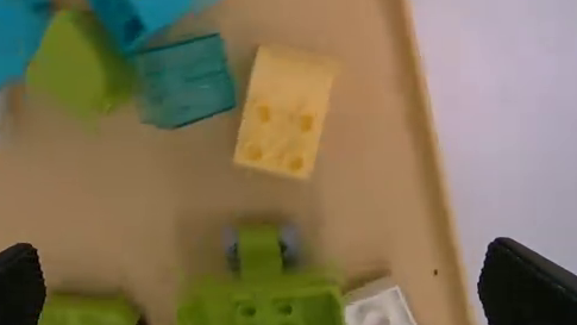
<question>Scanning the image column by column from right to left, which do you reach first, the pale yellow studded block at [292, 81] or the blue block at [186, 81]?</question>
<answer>the pale yellow studded block</answer>
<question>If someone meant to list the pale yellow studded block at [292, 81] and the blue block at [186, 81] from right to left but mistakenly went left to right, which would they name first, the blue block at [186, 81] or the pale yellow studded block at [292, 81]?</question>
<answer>the blue block</answer>
